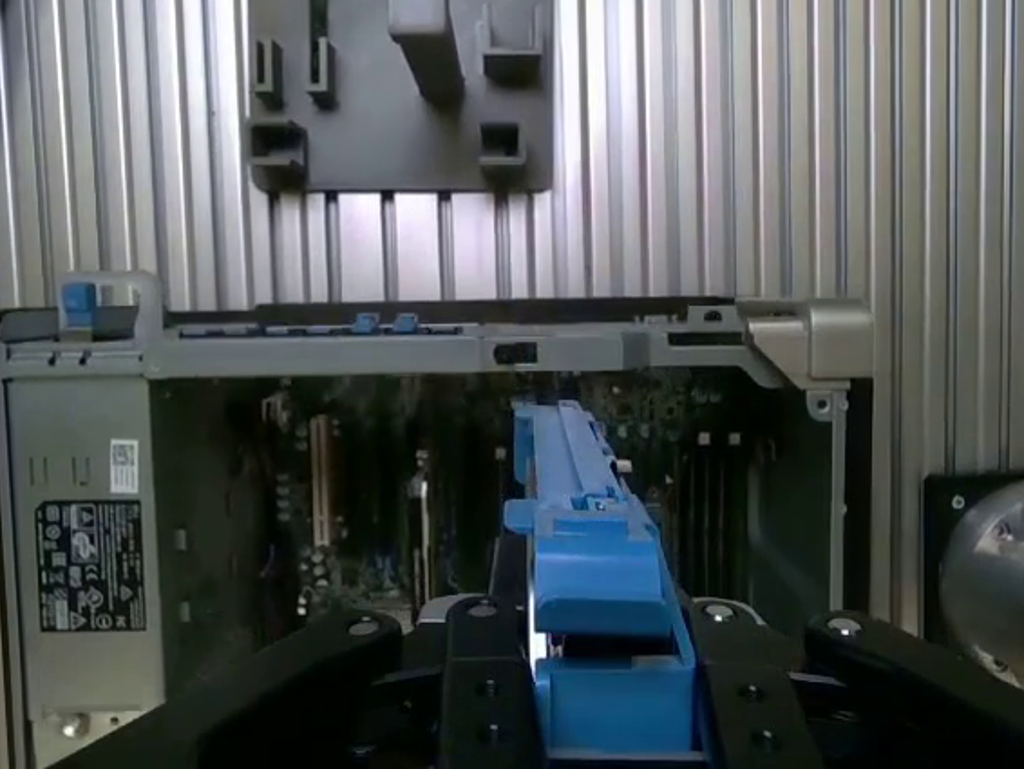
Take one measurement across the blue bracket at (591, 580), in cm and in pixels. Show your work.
Real span: about 2.1 cm
Edges: (534, 591), (666, 568)
Apparent span = sqrt((666 - 534)^2 + (591 - 568)^2) = 134 px
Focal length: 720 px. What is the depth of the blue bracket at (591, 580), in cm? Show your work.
Depth = focal length * real span / apparent span = 720 * 2.1 / 134 = 11.3 cm
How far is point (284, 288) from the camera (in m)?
0.493
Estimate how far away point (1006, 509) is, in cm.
49.8
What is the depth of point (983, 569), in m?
0.495
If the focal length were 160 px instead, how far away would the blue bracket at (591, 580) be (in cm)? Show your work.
Depth = focal length * real span / apparent span = 160 * 2.1 / 134 = 2.5 cm
